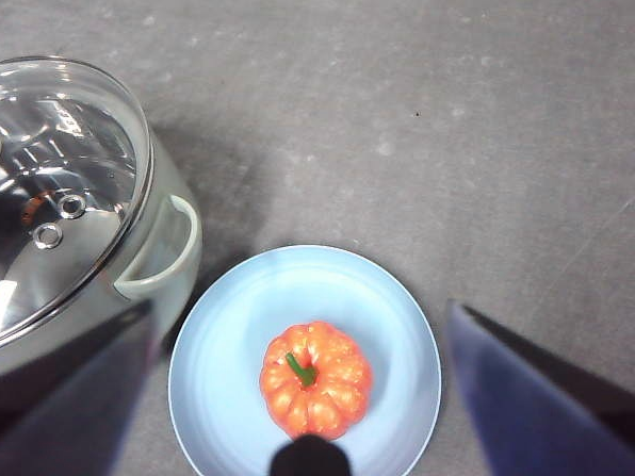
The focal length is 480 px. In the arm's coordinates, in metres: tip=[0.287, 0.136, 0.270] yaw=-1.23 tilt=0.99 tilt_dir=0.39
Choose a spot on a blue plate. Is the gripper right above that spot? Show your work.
Blue plate: at (286, 286)
Where the gripper would land: (323, 463)
Error right in the image: about -0.029 m
Error up in the image: about 0.132 m
Image right, in the arm's axes = (cos(yaw), sin(yaw)) = (cos(-1.23), sin(-1.23)) = (0.334, -0.942)
Image up, in the arm's axes = (-sin(yaw), cos(yaw)) = (0.942, 0.334)
Move = error right * image right + error up * image up = -0.029 * (0.334, -0.942) + 0.132 * (0.942, 0.334) = (0.115, 0.071) m
Target = tip + move = (0.287, 0.136) + (0.115, 0.071) = (0.402, 0.207) m
Length of the move = sqrt(0.115^2 + 0.071^2) = 0.135 m
Lined up (within 0.02 m)? 0.135 >= 0.02, so no
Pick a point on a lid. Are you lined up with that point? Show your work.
Lid: at (49, 198)
Where the gripper would land: (323, 463)
Error right in the image: about -0.239 m
Error up in the image: about 0.205 m
Image right, in the arm's axes = (cos(yaw), sin(yaw)) = (cos(-1.23), sin(-1.23)) = (0.334, -0.942)
Image up, in the arm's axes = (-sin(yaw), cos(yaw)) = (0.942, 0.334)
Move = error right * image right + error up * image up = -0.239 * (0.334, -0.942) + 0.205 * (0.942, 0.334) = (0.113, 0.294) m
Target = tip + move = (0.287, 0.136) + (0.113, 0.294) = (0.400, 0.430) m
Length of the move = sqrt(0.113^2 + 0.294^2) = 0.315 m
Lined up (within 0.02 m)? 0.315 >= 0.02, so no
